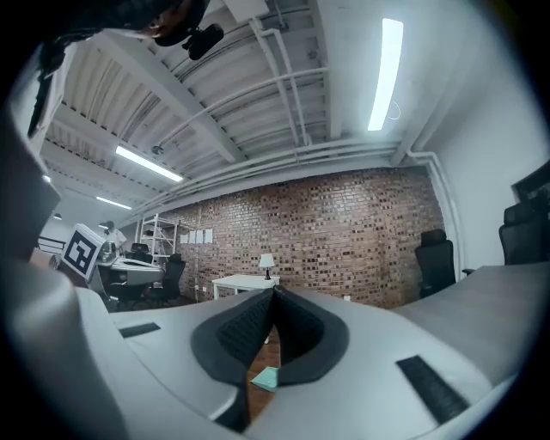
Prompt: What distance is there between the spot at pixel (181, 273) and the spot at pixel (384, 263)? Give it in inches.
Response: It comes to 124.0in.

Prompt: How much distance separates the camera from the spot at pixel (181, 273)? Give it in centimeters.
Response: About 182.9cm from the camera.

